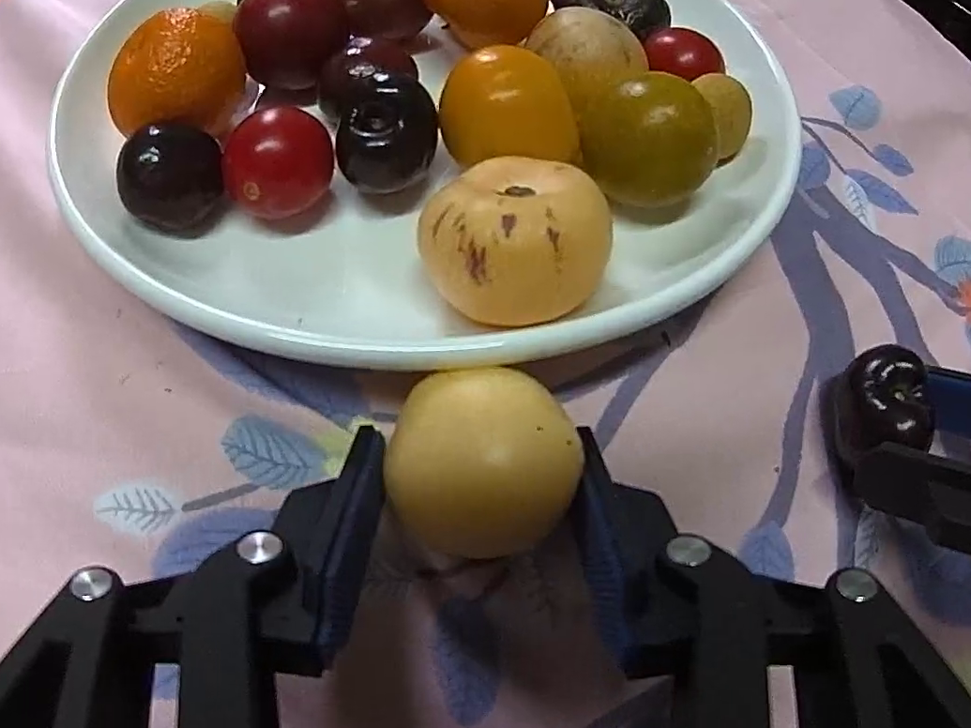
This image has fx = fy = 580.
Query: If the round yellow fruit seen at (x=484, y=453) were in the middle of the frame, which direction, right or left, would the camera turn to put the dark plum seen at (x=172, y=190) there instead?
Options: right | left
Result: left
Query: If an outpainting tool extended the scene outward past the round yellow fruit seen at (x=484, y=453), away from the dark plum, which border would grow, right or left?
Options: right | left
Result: right
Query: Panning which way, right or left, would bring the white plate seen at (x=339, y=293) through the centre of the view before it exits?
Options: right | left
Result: left
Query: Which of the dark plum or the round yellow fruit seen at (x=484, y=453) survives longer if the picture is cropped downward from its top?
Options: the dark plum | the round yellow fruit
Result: the round yellow fruit
